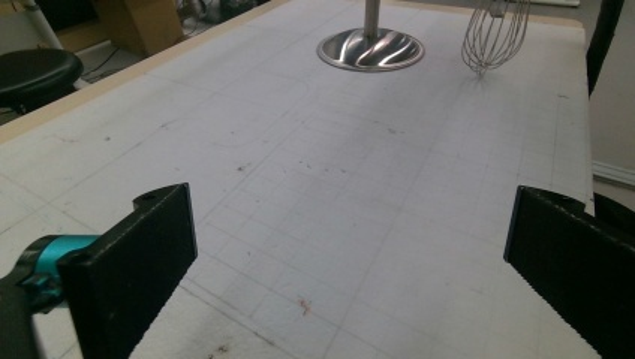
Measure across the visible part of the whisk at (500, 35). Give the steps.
Real span ≈ 8.1 cm
Edge pixels: (468, 28), (522, 41)
Span in the image = √((522 - 468)² + (41 - 28)²) = 56 px
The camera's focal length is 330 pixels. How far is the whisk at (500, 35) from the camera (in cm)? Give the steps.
Depth = focal length × real span / span in the image = 330 × 8.1 / 56 = 47.7 cm
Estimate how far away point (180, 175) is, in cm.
28.1
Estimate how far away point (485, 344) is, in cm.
17.2
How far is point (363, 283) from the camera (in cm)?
20.1
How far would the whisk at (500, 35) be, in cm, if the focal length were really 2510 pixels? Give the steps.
Depth = focal length × real span / span in the image = 2510 × 8.1 / 56 = 363.1 cm
